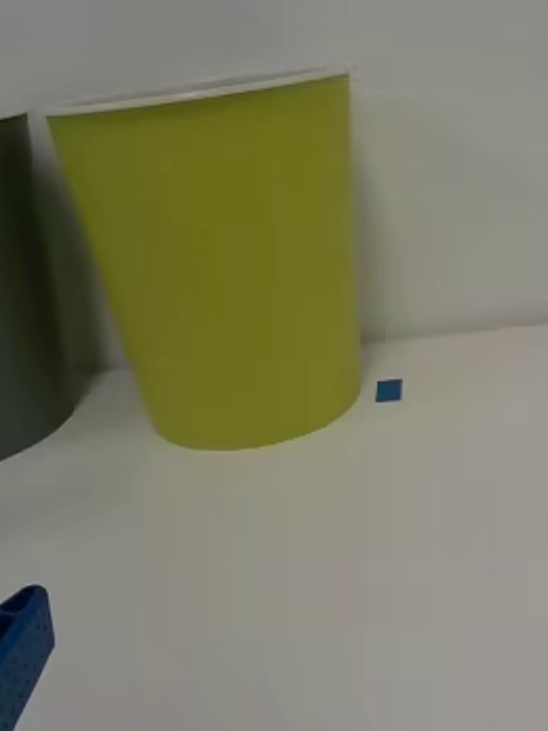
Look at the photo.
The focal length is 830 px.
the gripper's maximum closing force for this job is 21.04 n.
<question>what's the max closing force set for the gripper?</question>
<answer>the maximum closing force is 21.04 n.</answer>
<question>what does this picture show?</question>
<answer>a yellow-green tapered container standing on a white surface, with a dark container partly in view beside it and a small blue square nearby.</answer>
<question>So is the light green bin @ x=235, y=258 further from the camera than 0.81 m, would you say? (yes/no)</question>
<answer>no</answer>
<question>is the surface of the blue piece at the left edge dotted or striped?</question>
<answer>dotted</answer>
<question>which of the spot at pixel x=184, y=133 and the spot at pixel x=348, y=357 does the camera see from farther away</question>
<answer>spot at pixel x=348, y=357</answer>
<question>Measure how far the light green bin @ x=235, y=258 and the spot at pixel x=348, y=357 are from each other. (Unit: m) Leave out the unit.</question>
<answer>0.127</answer>
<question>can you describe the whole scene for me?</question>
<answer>two tapered containers stand on a white surface against a pale wall, one yellow-green and one dark grey and cut off by the left edge. a small flat blue square lies to the right of the yellow-green one. part of a blue piece, likely the gripper, pokes in at the lower left.</answer>
